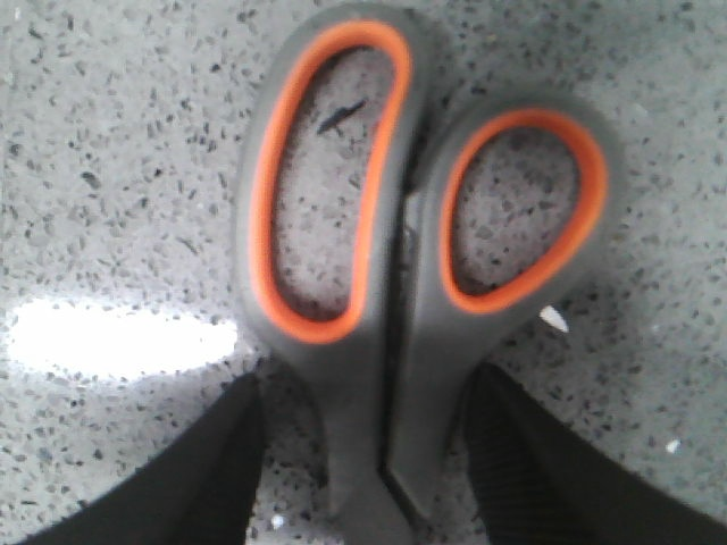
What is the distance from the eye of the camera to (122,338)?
126 millimetres

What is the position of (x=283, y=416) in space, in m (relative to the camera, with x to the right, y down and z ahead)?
(-0.019, 0.035, 0.127)

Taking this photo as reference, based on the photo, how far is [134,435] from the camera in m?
0.127

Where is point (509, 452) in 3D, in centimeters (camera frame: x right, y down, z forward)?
(2.3, 3.1, 9.0)

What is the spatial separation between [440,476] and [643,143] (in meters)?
0.088

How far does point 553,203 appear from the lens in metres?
0.124

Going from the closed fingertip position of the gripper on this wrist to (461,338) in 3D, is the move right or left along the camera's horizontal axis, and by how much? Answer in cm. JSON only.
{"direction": "right", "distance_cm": 1.9}

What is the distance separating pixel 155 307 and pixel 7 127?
0.167ft

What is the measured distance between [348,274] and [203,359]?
0.038 meters

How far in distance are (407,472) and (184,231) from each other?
0.236ft

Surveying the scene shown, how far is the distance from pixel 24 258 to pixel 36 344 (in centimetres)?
1.9

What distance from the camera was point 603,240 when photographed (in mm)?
121

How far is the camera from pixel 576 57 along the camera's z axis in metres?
0.123

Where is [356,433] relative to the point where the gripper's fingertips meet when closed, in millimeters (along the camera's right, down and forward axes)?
(-3, 5, 1)

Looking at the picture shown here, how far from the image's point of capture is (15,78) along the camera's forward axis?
0.123 meters

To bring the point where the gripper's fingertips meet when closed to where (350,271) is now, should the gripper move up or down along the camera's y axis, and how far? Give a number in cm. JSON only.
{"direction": "up", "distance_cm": 2.9}

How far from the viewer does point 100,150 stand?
4.88 inches

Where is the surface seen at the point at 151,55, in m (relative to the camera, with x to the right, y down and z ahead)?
(-0.047, -0.045, 0.123)

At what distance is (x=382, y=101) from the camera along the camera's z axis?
12.3 cm

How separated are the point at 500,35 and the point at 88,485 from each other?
0.137 metres

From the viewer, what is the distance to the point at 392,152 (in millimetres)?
114

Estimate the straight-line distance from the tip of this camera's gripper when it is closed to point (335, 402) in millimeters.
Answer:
8
